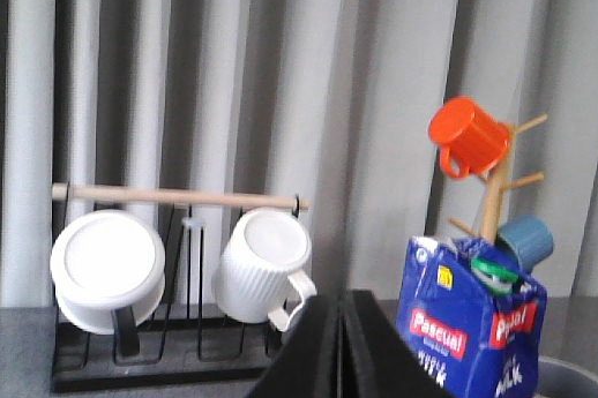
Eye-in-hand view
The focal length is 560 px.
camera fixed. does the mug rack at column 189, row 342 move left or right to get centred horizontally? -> right
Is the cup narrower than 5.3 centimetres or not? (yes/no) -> no
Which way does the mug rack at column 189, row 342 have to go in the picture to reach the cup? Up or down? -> up
